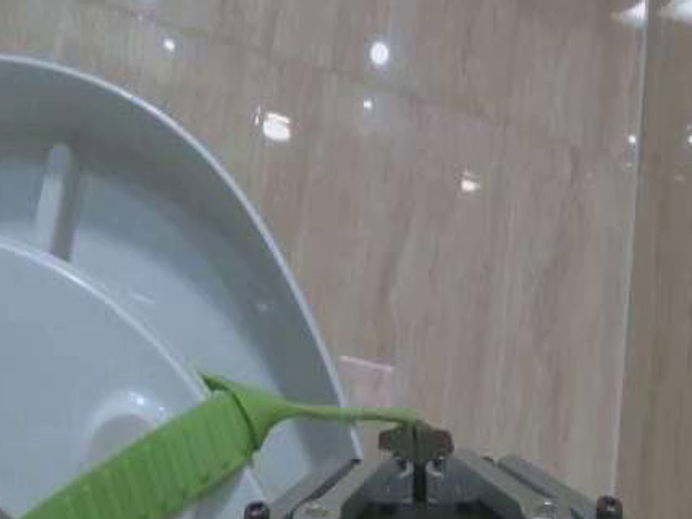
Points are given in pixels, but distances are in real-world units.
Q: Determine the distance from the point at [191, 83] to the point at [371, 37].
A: Estimated: 23.8 centimeters.
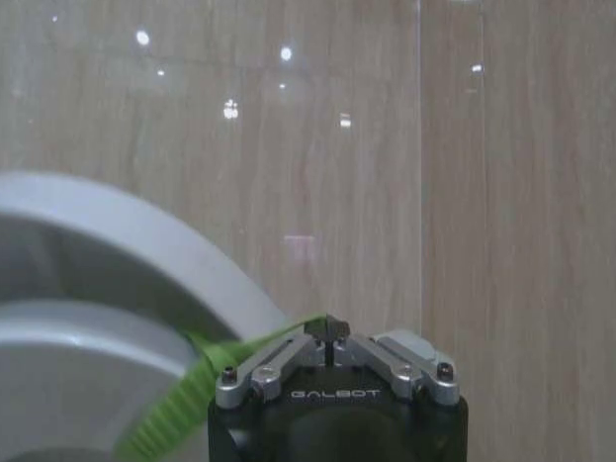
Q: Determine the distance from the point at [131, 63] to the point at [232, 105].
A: Estimated: 23.3 centimeters.
